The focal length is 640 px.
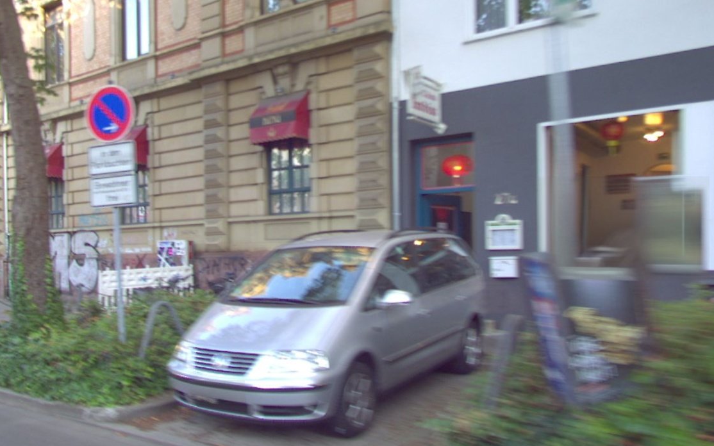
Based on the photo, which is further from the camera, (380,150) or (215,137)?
(215,137)

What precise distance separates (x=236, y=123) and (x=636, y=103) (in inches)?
290

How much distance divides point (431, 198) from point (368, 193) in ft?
3.75

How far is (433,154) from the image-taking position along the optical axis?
12.9 meters

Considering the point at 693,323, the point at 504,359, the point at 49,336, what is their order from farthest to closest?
the point at 504,359, the point at 49,336, the point at 693,323

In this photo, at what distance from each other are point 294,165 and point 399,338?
7.27m

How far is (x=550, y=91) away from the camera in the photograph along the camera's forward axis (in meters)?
10.3

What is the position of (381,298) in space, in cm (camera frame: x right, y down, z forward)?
(21, 66, 586)

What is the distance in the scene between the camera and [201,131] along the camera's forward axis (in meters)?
13.9

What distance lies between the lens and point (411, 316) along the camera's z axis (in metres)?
6.08

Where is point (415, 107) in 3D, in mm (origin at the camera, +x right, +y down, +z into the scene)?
(971, -1915, 11398)

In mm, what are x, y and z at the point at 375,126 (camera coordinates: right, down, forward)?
(299, -1640, 11480)

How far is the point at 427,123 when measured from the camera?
11.3 meters

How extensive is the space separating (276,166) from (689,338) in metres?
9.55

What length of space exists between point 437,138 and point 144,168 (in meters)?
7.72

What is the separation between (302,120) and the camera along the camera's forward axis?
1216 cm

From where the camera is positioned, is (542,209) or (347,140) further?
(347,140)

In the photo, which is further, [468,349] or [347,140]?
[347,140]

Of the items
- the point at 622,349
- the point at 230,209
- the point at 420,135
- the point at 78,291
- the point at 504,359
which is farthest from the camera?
the point at 230,209

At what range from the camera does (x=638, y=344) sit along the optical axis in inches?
155

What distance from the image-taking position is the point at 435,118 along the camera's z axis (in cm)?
1111

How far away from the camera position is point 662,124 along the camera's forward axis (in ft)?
47.7

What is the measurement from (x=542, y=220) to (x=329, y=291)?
5502mm
